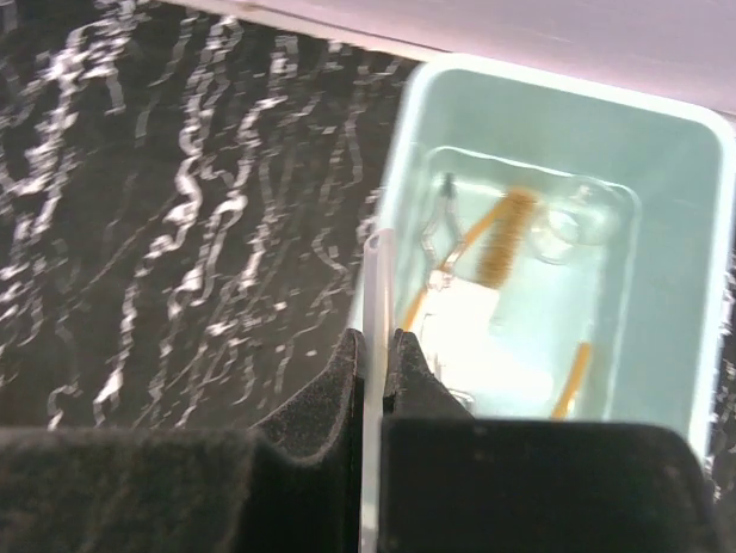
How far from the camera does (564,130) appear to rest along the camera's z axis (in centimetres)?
35.8

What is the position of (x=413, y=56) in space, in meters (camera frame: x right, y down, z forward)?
(0.043, -0.207, 0.488)

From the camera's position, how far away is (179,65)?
49.8 cm

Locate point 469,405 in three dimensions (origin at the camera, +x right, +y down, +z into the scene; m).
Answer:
(0.085, 0.107, 0.424)

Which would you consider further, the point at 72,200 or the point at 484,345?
the point at 72,200

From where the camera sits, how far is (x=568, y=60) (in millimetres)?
466

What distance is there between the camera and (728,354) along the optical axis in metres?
0.422

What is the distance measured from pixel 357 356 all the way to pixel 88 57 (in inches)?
20.24

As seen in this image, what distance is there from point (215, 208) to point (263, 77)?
0.435 ft

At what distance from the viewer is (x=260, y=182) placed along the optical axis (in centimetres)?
47.3

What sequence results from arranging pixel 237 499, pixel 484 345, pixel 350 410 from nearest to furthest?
1. pixel 237 499
2. pixel 350 410
3. pixel 484 345

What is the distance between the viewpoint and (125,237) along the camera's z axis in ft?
1.542

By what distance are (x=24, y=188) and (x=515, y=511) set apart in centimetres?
55.9

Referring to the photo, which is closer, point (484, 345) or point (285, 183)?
point (484, 345)

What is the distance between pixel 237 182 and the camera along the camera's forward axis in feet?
1.555

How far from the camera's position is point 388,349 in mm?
125

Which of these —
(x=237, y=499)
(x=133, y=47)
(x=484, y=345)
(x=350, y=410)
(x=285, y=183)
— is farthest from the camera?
(x=133, y=47)

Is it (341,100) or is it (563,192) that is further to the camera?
(341,100)

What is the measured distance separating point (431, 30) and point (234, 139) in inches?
8.19

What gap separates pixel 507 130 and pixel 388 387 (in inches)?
12.52

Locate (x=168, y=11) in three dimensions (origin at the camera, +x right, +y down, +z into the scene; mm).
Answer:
(-189, -253, 509)

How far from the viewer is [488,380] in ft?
1.397

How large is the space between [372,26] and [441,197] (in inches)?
7.11
